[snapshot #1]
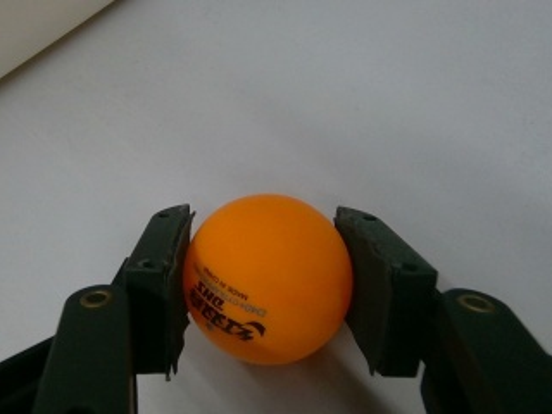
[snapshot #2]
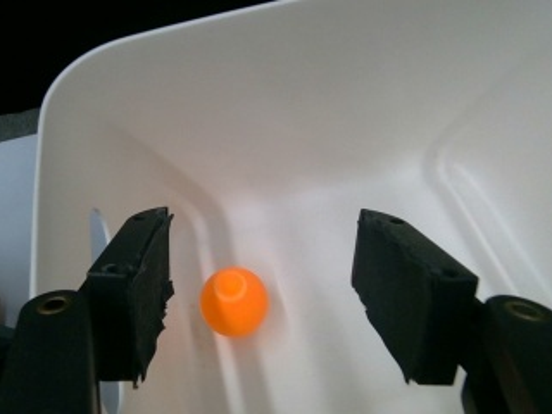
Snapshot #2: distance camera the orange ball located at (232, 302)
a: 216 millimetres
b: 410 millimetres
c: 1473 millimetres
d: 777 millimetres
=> a
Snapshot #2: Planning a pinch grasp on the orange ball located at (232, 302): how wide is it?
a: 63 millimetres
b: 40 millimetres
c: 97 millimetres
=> b
